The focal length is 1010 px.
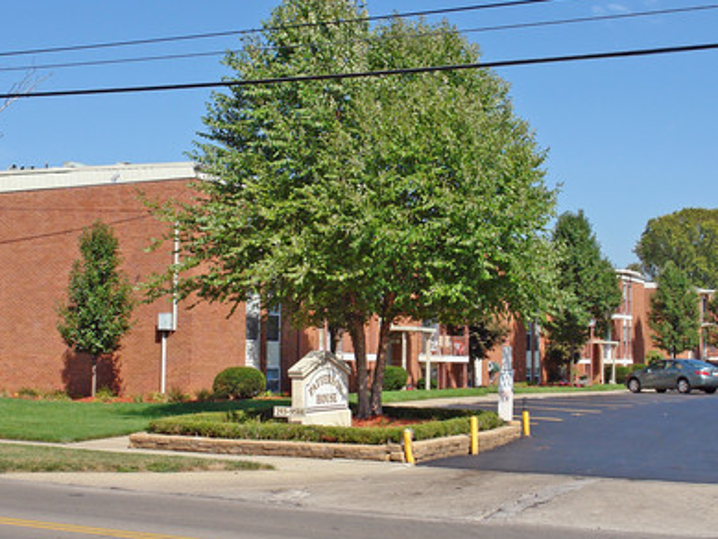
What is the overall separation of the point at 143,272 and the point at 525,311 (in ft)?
54.8

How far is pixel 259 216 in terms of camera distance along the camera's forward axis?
22888mm

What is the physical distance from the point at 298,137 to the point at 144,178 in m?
13.6

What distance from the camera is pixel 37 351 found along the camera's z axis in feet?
121

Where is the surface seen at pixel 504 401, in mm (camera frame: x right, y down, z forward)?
(3612, 3277, 25300)

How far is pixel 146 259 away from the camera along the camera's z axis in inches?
1361

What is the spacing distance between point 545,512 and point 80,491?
6.91 meters

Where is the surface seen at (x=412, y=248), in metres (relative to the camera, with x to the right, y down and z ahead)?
(1.05, -0.42, 20.09)

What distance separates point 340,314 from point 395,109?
5399 mm

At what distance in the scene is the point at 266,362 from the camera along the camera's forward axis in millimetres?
36254

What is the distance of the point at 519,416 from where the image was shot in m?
30.4

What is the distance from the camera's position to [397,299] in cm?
2192

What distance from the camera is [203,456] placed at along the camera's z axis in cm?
1963

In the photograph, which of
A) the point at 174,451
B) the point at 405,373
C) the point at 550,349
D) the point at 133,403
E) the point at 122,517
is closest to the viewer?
the point at 122,517

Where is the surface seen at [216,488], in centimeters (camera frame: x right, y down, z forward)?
(-225, 347, 1592)

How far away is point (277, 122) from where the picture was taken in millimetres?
22449

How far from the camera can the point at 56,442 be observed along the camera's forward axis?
72.1 feet

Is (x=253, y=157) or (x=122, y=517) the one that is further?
(x=253, y=157)

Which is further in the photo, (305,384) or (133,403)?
(133,403)

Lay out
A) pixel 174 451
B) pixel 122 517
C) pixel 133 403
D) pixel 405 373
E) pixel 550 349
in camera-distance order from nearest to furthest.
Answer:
pixel 122 517
pixel 174 451
pixel 133 403
pixel 405 373
pixel 550 349

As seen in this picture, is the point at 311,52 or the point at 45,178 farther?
the point at 45,178

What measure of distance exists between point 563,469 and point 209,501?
7.07 meters

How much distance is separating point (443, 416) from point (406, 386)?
2056cm
